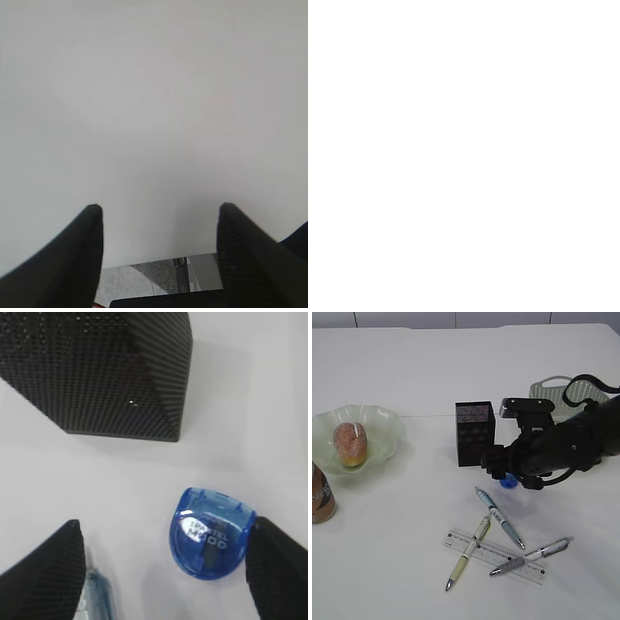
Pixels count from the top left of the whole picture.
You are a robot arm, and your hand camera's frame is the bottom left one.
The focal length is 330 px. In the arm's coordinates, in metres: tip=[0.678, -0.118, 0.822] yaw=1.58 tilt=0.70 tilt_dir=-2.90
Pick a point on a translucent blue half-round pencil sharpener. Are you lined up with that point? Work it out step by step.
Translucent blue half-round pencil sharpener: at (210, 533)
Spot straight below the gripper: (176, 531)
Offset right in the picture ≈ 0.016 m
Offset up in the picture ≈ -0.002 m
Picture right, in the arm's axes = (cos(yaw), sin(yaw)) = (cos(1.58), sin(1.58)) = (-0.009, 1.000)
Picture up, in the arm's axes = (-sin(yaw), cos(yaw)) = (-1.000, -0.009)
Move = offset right × picture right + offset up × picture up = 0.016 × (-0.009, 1.000) + (-0.002) × (-1.000, -0.009) = (0.002, 0.016) m
Target = tip + move = (0.678, -0.118) + (0.002, 0.016) = (0.680, -0.102) m
Distance to move = √(0.002² + 0.016²) = 0.016 m
Lined up (within 0.02 m)? 0.016 < 0.02, so yes
